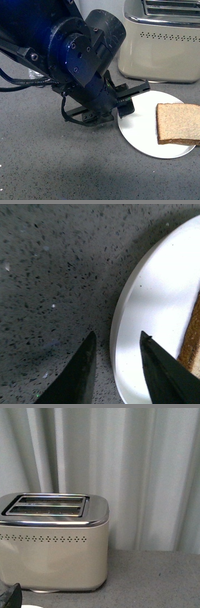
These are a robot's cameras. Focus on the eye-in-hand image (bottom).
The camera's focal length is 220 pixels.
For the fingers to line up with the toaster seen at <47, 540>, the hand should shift 8.7 centimeters left.
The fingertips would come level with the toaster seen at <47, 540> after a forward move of 28.1 centimeters.
